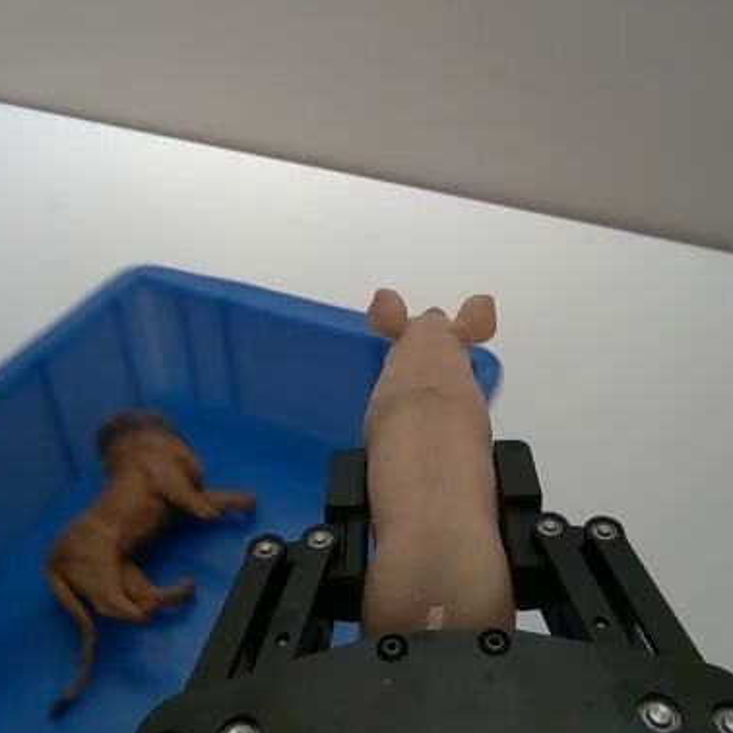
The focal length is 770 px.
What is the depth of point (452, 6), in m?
0.506
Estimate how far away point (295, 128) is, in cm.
60.3
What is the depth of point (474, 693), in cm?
9.7
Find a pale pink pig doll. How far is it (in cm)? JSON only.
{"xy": [439, 574], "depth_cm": 13.3}
